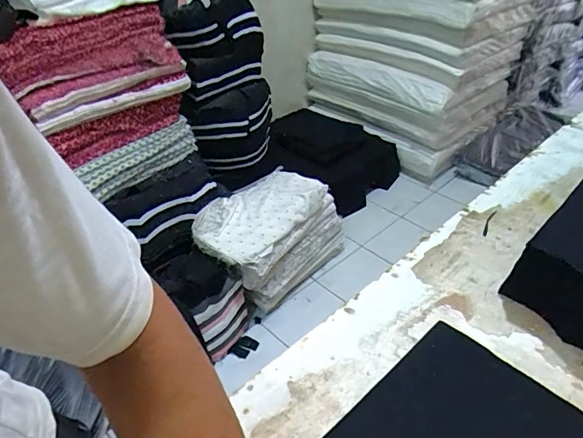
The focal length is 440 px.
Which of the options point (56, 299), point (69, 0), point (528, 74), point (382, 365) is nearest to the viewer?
point (56, 299)

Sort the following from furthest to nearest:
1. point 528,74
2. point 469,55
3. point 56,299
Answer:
point 528,74
point 469,55
point 56,299

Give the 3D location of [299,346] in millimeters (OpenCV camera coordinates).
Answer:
(10, 167, 580)

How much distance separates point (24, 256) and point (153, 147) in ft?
4.560

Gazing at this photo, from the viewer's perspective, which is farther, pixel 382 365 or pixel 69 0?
pixel 69 0

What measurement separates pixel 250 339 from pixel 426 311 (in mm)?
1077

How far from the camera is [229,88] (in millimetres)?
1855

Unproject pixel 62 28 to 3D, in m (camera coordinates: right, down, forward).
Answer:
(-0.697, -0.580, 1.338)

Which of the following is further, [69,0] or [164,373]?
[69,0]

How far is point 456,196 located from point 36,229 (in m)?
2.130

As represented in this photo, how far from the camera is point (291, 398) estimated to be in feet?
1.718

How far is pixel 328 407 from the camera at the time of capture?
51.2 cm

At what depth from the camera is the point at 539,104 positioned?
8.346ft

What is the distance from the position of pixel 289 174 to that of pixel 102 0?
0.878m

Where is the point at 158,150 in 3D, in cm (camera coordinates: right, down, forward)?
(-47.3, -24.2, 156.4)

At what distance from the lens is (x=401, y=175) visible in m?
2.308

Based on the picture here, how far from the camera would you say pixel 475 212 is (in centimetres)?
79.2

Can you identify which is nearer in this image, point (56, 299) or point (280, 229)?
point (56, 299)

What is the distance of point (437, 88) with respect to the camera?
218.9 cm

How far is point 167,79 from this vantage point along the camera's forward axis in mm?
1472

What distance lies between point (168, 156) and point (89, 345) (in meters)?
1.391

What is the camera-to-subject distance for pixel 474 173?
2.151m

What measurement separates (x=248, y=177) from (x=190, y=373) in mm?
2038
